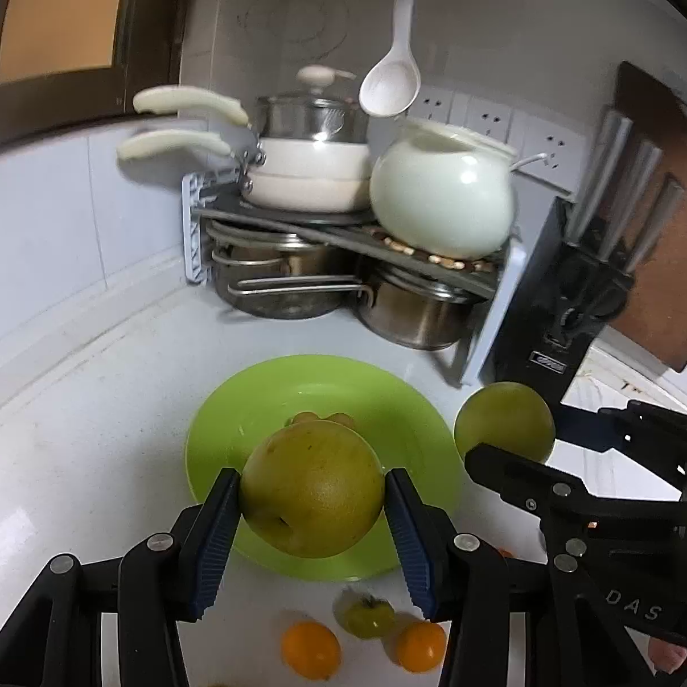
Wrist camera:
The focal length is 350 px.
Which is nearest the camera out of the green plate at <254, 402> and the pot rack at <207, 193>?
green plate
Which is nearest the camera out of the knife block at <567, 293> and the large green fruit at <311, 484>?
large green fruit
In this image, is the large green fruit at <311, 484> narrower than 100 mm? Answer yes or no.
Yes.
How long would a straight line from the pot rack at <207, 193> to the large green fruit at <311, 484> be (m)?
0.430
